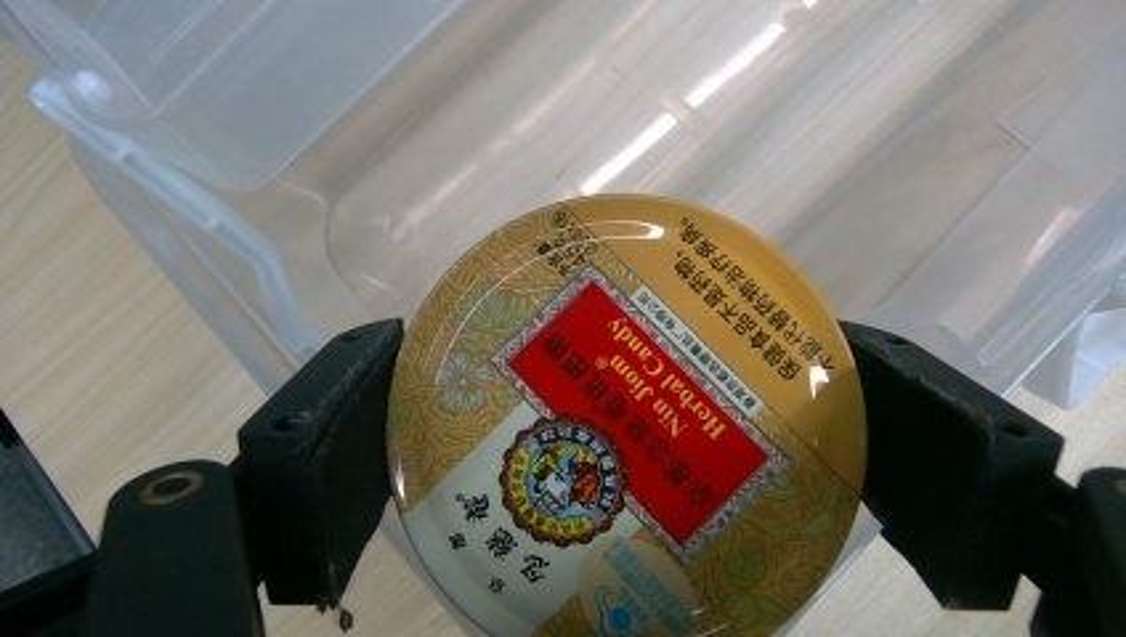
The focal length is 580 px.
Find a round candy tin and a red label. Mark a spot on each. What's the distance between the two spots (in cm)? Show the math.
Round candy tin: at (628, 425), depth ≈ 7.9 cm
Red label: at (598, 372), depth ≈ 7.9 cm
Difference in the image plane ≈ 0.8 cm
Depth difference = 7.9 − 7.9 = 0.0 cm
Distance = √(difference in the image plane² + depth difference²) = √(0.8² + 0.0²) = 0.8 cm
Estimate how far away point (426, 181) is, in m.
0.23
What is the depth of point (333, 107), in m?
0.23
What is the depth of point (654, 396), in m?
0.08
